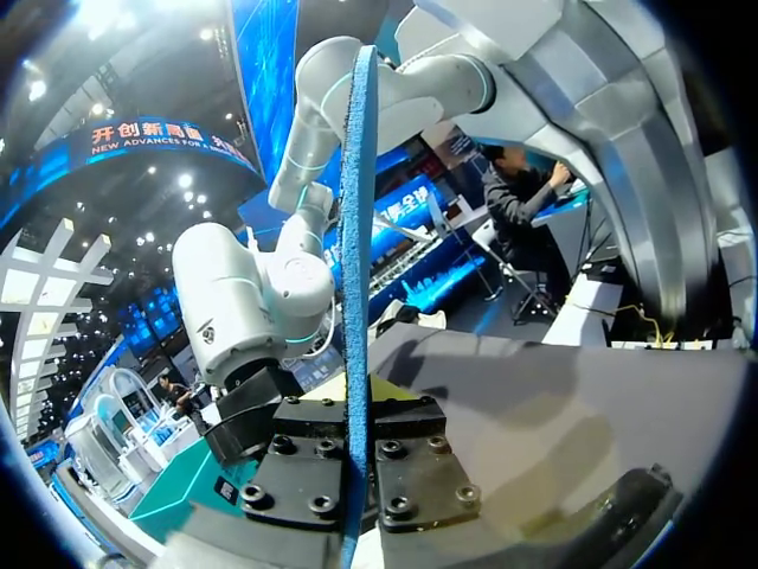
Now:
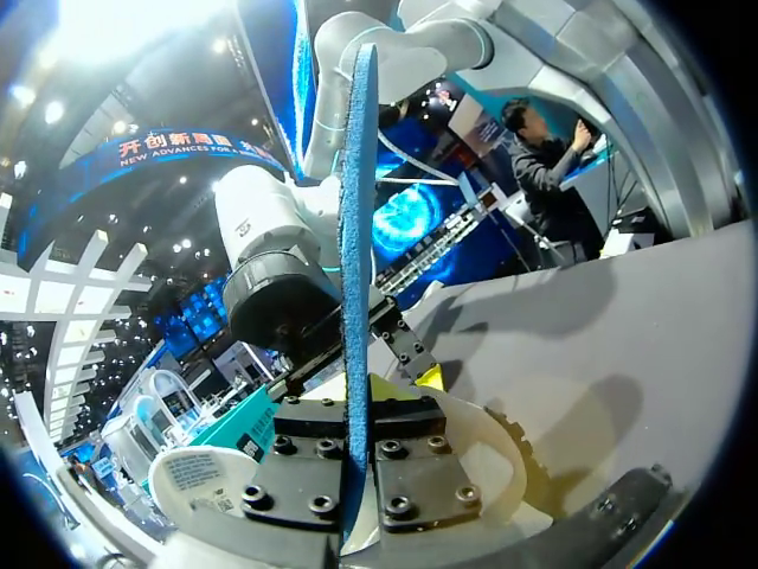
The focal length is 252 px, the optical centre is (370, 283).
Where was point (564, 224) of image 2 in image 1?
[531, 256]
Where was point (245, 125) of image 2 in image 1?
[219, 118]
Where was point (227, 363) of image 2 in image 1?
[186, 361]
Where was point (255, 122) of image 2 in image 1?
[229, 117]
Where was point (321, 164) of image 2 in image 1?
[288, 197]
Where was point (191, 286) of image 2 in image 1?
[152, 280]
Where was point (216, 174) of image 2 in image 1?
[184, 168]
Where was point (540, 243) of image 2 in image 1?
[504, 270]
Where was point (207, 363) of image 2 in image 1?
[166, 360]
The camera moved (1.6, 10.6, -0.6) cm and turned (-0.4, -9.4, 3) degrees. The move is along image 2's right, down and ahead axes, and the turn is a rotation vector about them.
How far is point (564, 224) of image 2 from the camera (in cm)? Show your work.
In image 1: (531, 256)
Lens distortion: too large to triangulate
Estimated depth ≈ 101.7 cm
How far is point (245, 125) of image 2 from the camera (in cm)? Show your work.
In image 1: (219, 118)
Lens distortion: too large to triangulate
Estimated depth ≈ 372.6 cm
